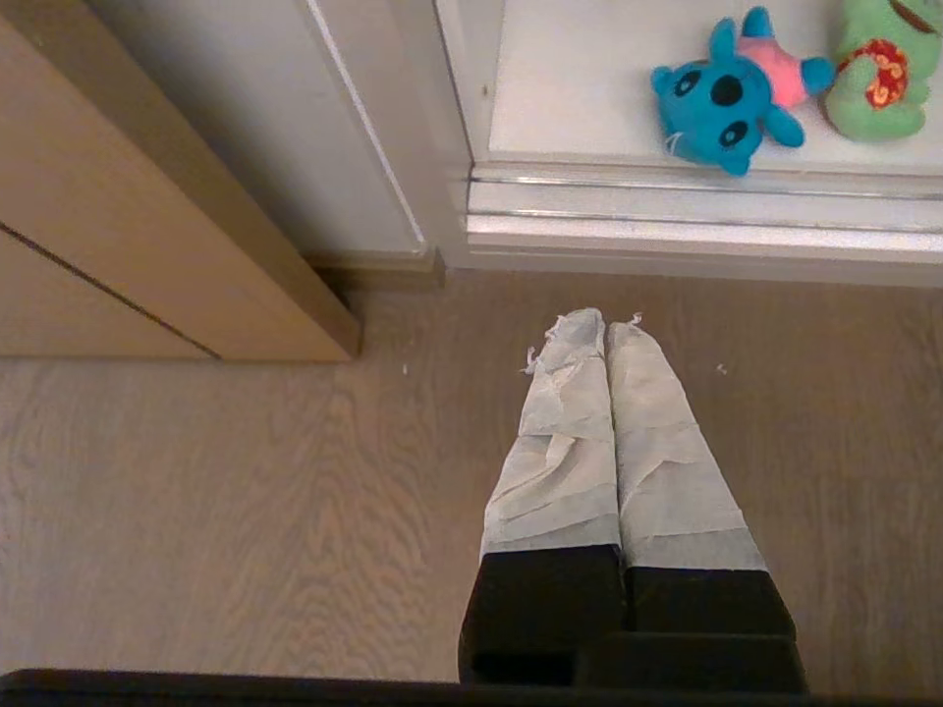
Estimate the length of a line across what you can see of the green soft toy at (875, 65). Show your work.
Actual span: about 10.9 cm
Endpoints: (836, 58), (930, 76)
Span in pixels = sqrt((930 - 836)^2 + (76 - 58)^2) = 96 px
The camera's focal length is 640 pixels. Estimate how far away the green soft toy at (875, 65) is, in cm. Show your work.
Depth = focal length * actual span / span in pixels = 640 * 10.9 / 96 = 72.7 cm
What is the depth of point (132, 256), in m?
0.48
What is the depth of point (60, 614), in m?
0.68
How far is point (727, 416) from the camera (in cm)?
71.6
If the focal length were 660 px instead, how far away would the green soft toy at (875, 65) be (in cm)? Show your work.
Depth = focal length * actual span / span in pixels = 660 * 10.9 / 96 = 74.9 cm
